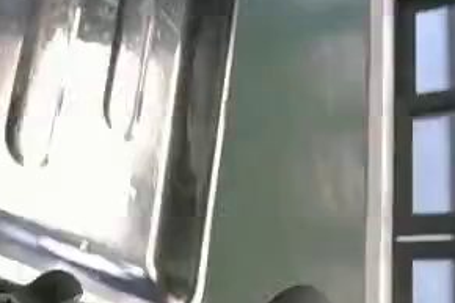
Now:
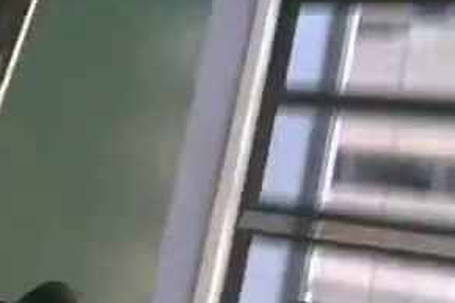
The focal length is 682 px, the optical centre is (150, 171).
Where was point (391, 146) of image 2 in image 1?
out of view
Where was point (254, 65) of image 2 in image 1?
[380, 81]
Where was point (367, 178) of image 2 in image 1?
out of view
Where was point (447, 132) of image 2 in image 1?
out of view
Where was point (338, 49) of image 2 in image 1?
out of view
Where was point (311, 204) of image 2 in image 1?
out of view
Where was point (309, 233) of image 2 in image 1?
out of view
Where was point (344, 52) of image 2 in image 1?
out of view
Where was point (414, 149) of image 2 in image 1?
out of view
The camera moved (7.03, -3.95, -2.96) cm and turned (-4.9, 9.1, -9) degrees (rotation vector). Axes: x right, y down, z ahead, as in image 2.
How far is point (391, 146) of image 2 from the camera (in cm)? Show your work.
Same point in image 1: out of view, so can't triangulate
Estimated depth ≈ 263.6 cm
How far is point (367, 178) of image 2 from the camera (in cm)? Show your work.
Same point in image 1: out of view, so can't triangulate
Estimated depth ≈ 263.3 cm
